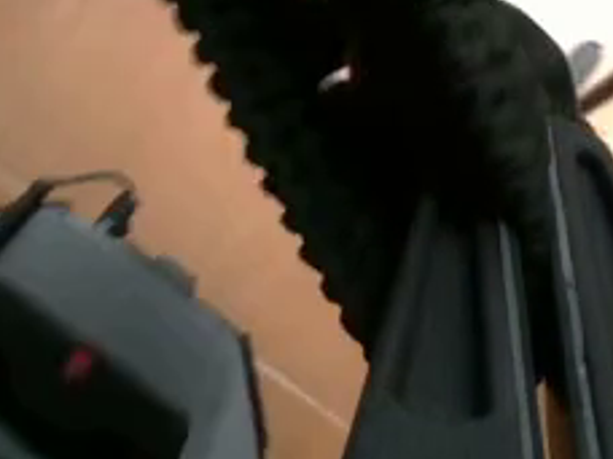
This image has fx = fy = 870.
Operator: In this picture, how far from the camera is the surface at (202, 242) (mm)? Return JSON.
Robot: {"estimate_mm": 1227}
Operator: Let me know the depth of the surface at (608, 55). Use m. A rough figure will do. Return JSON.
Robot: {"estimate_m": 1.24}
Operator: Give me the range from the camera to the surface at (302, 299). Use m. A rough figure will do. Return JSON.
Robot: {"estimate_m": 1.22}
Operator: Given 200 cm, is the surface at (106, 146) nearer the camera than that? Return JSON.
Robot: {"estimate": true}
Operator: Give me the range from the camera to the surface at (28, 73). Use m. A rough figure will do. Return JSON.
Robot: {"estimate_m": 1.26}
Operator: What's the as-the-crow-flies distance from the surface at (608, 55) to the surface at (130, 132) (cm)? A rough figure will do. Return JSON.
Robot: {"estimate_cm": 70}
